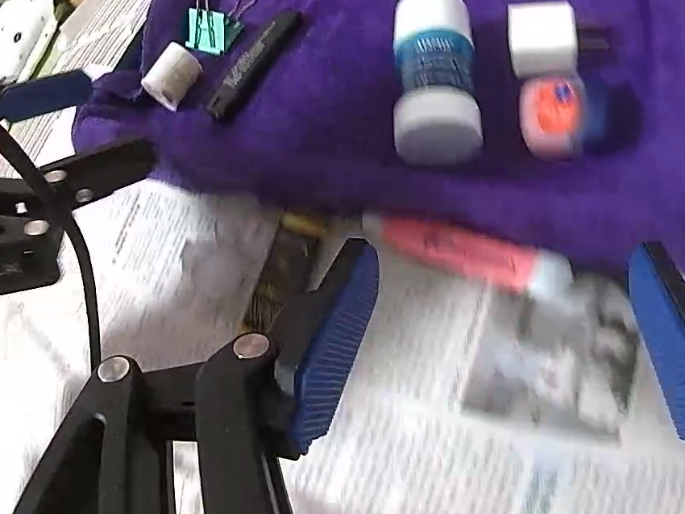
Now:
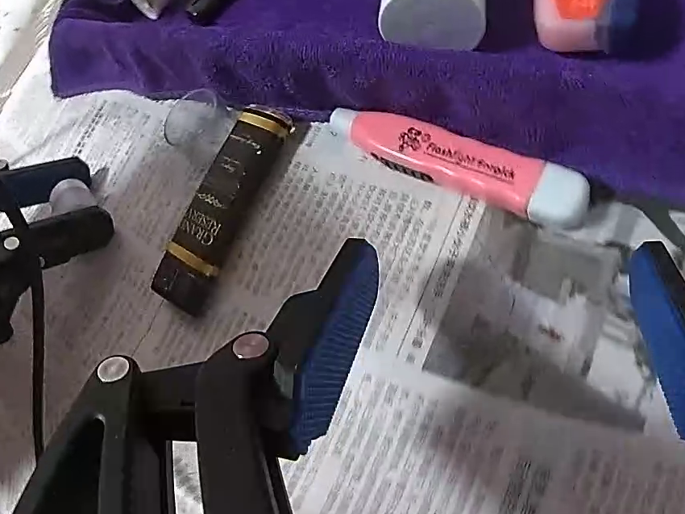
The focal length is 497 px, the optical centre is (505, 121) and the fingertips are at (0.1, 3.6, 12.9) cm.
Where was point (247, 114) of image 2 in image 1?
[286, 216]
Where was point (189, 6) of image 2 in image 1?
[210, 107]
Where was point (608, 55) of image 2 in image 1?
[582, 155]
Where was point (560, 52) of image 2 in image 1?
[543, 158]
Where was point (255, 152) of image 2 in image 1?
[302, 254]
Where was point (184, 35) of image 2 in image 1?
[209, 134]
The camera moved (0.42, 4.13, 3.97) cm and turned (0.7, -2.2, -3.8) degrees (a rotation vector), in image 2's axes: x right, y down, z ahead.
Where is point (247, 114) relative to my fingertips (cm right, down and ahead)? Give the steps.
Match in image 1: (286, 216)
Lens distortion: too large to triangulate
Estimated depth: about 16.6 cm
Right of the camera: about -9.6 cm
Down from the camera: about -0.3 cm
From the fingertips = (right, down, depth) - fingertips = (-9.6, -0.3, 16.6) - (0.1, 3.6, 12.9) = (-9.7, -3.9, 3.7) cm
Between the fingers? no
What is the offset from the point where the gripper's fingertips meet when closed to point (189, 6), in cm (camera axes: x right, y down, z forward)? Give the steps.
Match in image 1: (210, 107)
Lens distortion: too large to triangulate
Estimated depth: about 20.6 cm
Right of the camera: about -15.7 cm
Down from the camera: about -5.7 cm
From the fingertips = (right, down, depth) - fingertips = (-15.7, -5.7, 20.6) - (0.1, 3.6, 12.9) = (-15.8, -9.3, 7.7) cm
Between the fingers? no
